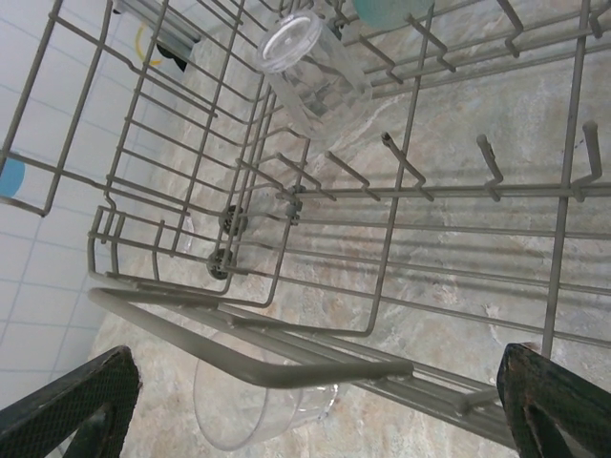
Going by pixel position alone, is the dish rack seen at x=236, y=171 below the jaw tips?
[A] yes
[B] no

[B] no

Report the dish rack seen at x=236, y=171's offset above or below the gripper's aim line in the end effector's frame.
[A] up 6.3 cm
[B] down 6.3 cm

[B] down 6.3 cm

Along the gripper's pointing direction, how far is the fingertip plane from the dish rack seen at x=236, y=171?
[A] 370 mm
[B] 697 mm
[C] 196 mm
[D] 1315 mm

[A] 370 mm

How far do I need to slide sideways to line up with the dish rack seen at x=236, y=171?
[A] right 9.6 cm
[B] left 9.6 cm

[B] left 9.6 cm

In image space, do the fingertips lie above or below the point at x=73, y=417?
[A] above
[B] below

[A] above

